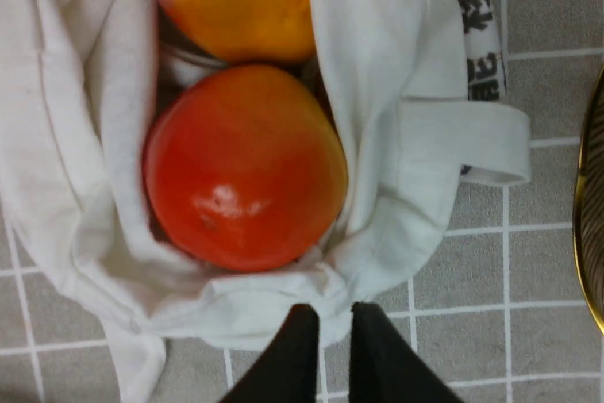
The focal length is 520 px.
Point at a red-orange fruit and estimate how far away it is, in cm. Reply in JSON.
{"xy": [245, 167], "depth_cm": 16.4}
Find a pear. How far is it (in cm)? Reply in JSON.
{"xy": [242, 26], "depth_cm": 16.0}
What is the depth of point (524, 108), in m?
0.243
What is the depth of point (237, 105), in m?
0.170
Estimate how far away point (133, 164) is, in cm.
18.6
